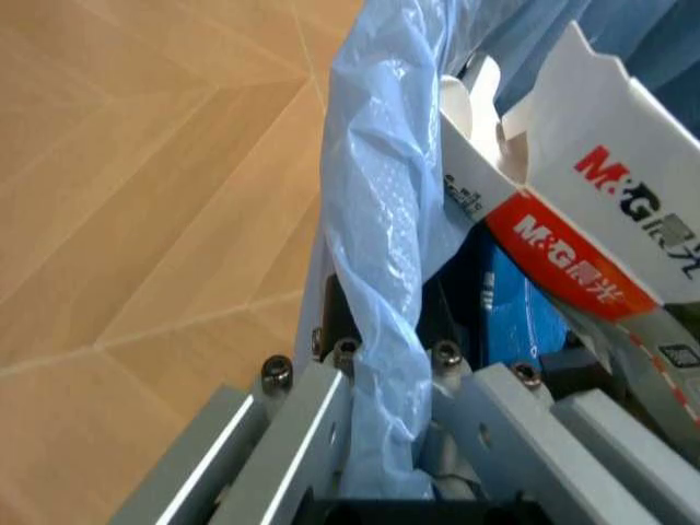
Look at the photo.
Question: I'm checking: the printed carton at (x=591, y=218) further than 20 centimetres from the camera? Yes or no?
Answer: No.

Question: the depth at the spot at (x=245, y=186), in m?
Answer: 0.637 metres.

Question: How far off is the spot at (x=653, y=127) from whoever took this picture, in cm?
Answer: 9.6 centimetres.

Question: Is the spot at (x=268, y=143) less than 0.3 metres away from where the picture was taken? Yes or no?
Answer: No.

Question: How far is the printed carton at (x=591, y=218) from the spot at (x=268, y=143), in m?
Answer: 0.640 metres.

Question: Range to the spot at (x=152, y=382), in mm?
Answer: 475 millimetres.

